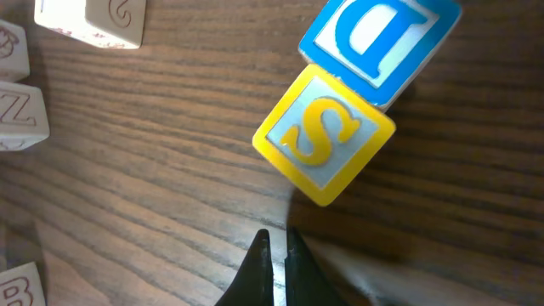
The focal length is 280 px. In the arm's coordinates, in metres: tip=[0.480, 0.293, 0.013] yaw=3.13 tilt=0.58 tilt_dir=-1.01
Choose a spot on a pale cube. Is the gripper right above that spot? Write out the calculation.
Pale cube: at (23, 115)
Spot straight below the gripper: (283, 240)
Offset right in the image ≈ -0.142 m
Offset up in the image ≈ 0.055 m
Image right, in the arm's axes = (cos(yaw), sin(yaw)) = (cos(3.13), sin(3.13)) = (-1.000, 0.012)
Image up, in the arm's axes = (-sin(yaw), cos(yaw)) = (-0.012, -1.000)
Move = offset right × image right + offset up × image up = -0.142 × (-1.000, 0.012) + 0.055 × (-0.012, -1.000) = (0.141, -0.057) m
New position = tip + move = (0.480, 0.293) + (0.141, -0.057) = (0.621, 0.236) m
Distance to move = √(0.141² + (-0.057)²) = 0.152 m
Lined up (within 0.02 m)? 0.152 ≥ 0.02, so no
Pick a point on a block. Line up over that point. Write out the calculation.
Block: at (321, 134)
Spot straight below the gripper: (283, 240)
Offset right in the image ≈ 0.021 m
Offset up in the image ≈ 0.038 m
Image right, in the arm's axes = (cos(yaw), sin(yaw)) = (cos(3.13), sin(3.13)) = (-1.000, 0.012)
Image up, in the arm's axes = (-sin(yaw), cos(yaw)) = (-0.012, -1.000)
Move = offset right × image right + offset up × image up = 0.021 × (-1.000, 0.012) + 0.038 × (-0.012, -1.000) = (-0.021, -0.038) m
New position = tip + move = (0.480, 0.293) + (-0.021, -0.038) = (0.459, 0.255) m
Distance to move = √((-0.021)² + (-0.038)²) = 0.043 m
Lined up already (within 0.02 m)? 0.043 ≥ 0.02, so no
